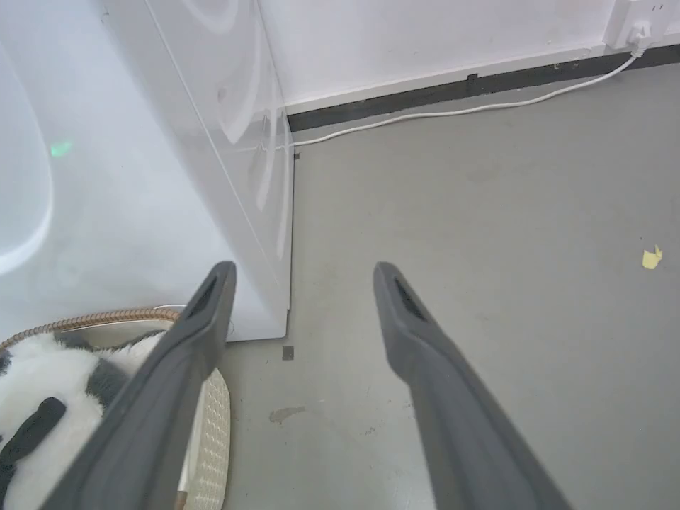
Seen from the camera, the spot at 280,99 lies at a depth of 68.6 centimeters.
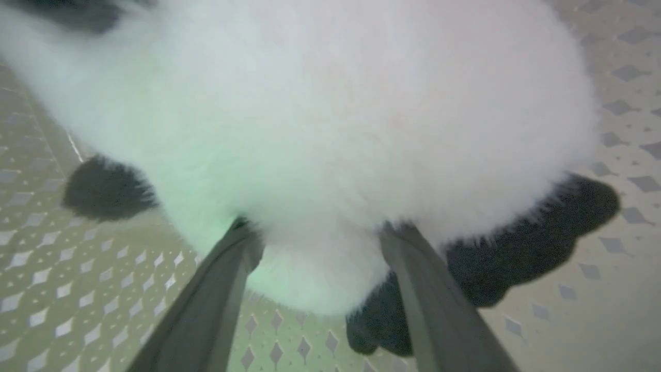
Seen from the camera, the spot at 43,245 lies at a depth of 11.8 centimeters.
